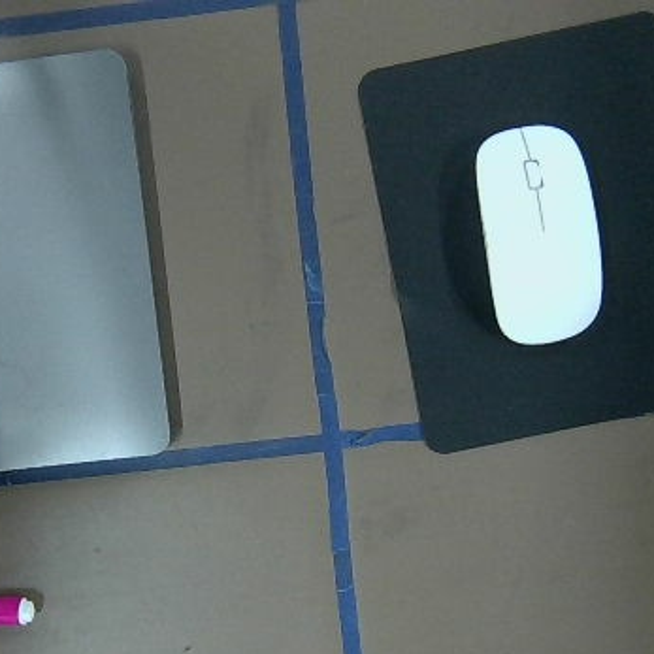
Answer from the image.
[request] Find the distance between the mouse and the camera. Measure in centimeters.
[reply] 45.2
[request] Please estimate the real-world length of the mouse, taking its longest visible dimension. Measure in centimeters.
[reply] 11.2
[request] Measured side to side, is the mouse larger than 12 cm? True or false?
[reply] False
